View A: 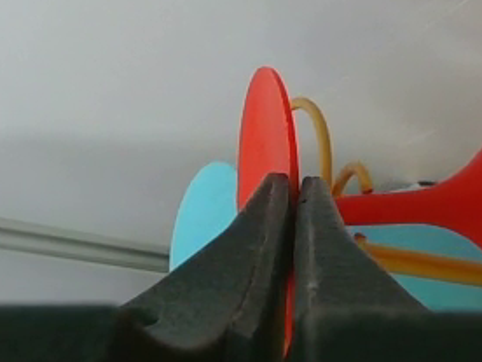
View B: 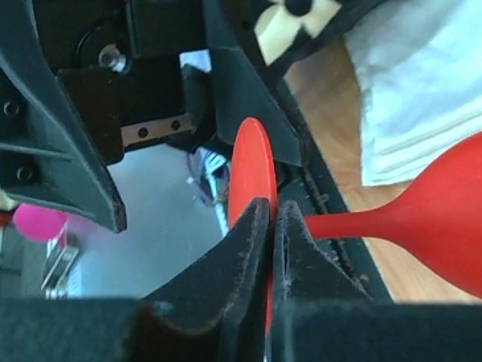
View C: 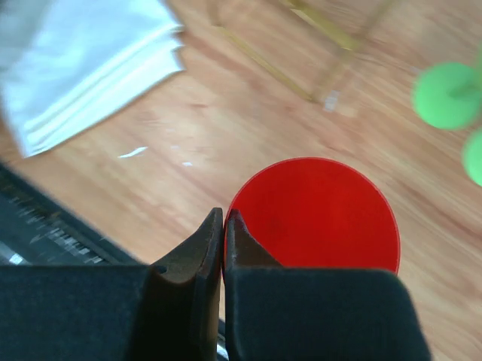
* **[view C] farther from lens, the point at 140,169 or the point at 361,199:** The point at 140,169
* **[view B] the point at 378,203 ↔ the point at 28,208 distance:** 70.2 centimeters
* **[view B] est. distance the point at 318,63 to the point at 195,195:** 24.3 centimeters
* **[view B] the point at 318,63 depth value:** 58.0 centimeters
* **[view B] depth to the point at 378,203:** 45.6 centimeters
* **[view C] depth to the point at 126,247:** 37.1 centimeters
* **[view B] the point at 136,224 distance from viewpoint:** 79.8 centimeters
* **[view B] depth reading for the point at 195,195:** 69.6 centimeters
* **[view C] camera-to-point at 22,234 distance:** 38.4 centimeters
